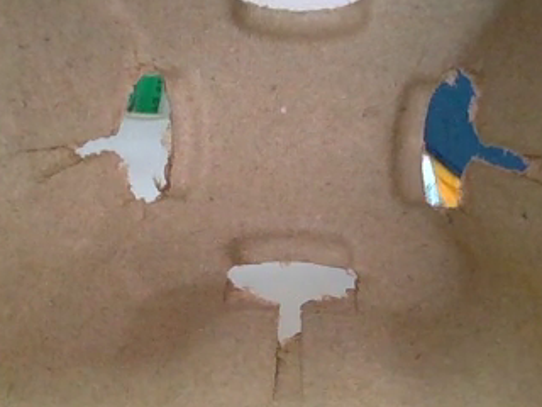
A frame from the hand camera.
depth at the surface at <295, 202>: 100mm
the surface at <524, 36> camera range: 86mm
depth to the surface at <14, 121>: 84mm
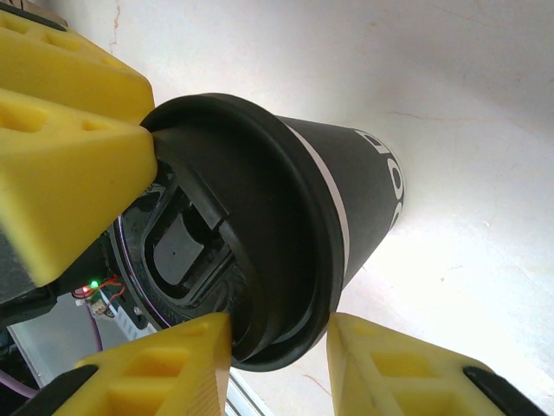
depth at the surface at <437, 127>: 163mm
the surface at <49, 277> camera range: 74mm
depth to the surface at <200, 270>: 94mm
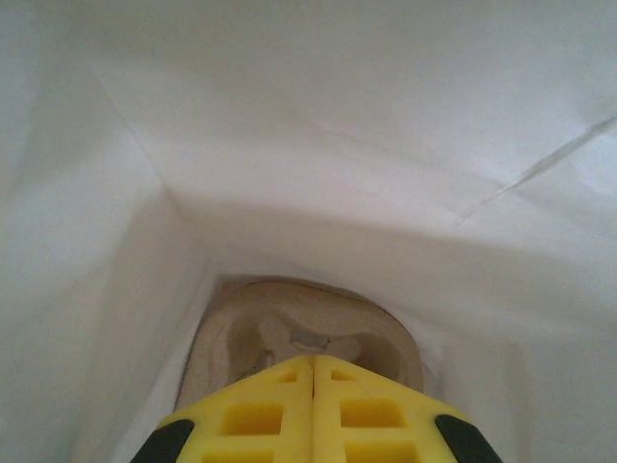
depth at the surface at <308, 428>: 61mm
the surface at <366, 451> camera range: 58mm
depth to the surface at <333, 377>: 81mm
